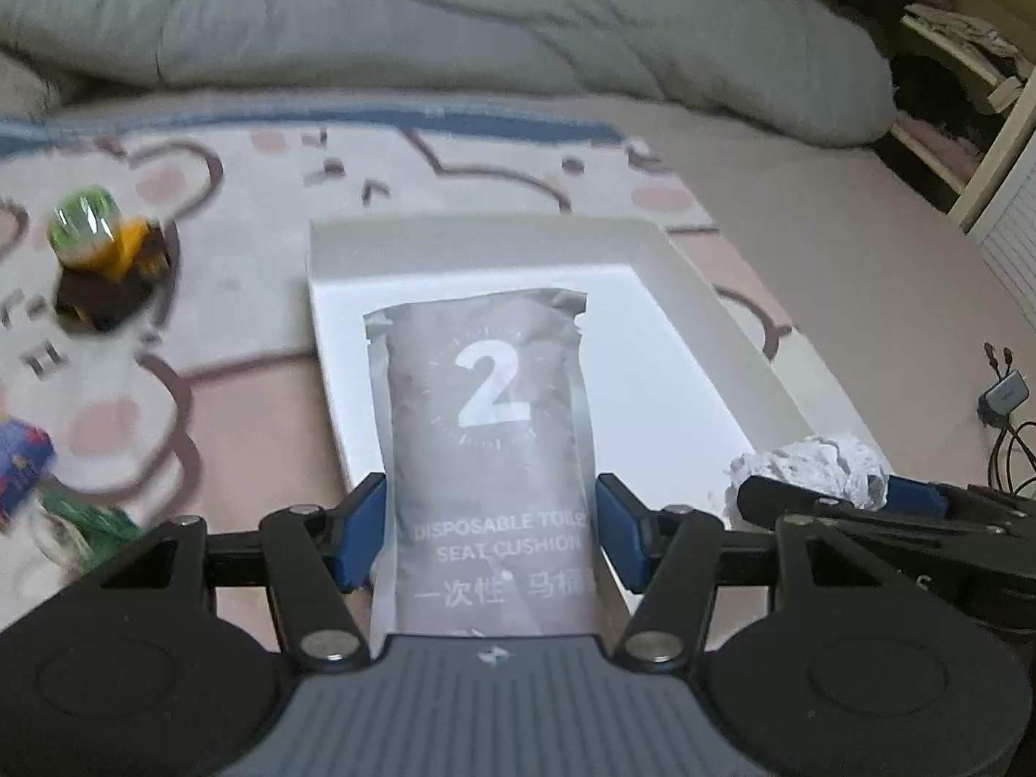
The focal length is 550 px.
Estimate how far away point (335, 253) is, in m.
0.34
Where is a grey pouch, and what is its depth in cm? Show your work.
Pixel: (483, 419)
Edges: (385, 471), (593, 463)
Span in pixels = √((593 - 385)² + (471 - 463)²) = 208 px
Physical span ≈ 5.5 cm
Depth = focal length · physical span / span in pixels = 550 · 5.5 / 208 = 14.5 cm
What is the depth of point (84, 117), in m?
0.47
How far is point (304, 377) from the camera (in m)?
0.31
